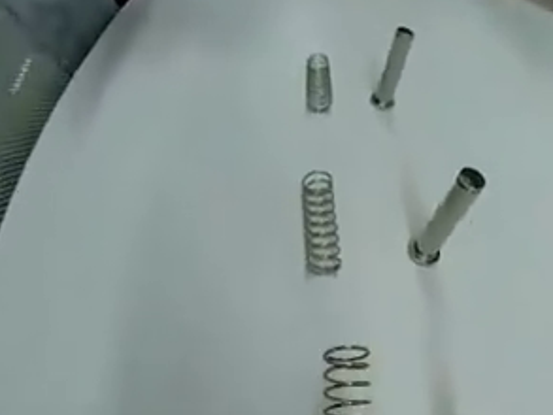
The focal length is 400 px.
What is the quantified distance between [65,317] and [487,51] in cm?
41.3

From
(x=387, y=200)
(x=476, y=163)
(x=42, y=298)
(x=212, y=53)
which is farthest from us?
(x=212, y=53)

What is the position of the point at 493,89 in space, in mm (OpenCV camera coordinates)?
(179, -109, 298)

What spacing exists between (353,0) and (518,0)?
0.35 meters

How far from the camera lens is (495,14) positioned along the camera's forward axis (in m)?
0.43

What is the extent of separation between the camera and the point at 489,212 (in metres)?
0.21

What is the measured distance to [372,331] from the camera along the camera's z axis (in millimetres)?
162

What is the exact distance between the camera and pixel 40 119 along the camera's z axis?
0.869 feet

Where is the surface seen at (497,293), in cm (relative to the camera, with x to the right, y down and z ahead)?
(11.1, 4.1, 17.6)

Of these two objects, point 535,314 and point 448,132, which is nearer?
point 535,314

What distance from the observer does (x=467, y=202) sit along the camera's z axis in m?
0.15

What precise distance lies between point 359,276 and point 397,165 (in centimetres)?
8.0

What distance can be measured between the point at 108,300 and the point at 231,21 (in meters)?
0.26

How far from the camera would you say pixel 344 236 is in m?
0.19

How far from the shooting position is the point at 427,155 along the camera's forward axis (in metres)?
0.23

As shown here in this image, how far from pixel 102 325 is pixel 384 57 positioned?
0.909 ft

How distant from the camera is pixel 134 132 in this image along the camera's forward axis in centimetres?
23.0

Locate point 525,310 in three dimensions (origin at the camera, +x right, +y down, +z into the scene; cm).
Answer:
(12.6, 4.9, 17.1)

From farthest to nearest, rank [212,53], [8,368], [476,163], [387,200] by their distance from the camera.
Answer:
1. [212,53]
2. [476,163]
3. [387,200]
4. [8,368]

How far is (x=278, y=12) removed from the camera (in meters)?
0.34

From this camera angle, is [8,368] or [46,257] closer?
[8,368]

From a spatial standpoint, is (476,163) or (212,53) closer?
(476,163)

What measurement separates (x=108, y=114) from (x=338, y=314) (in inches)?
7.51
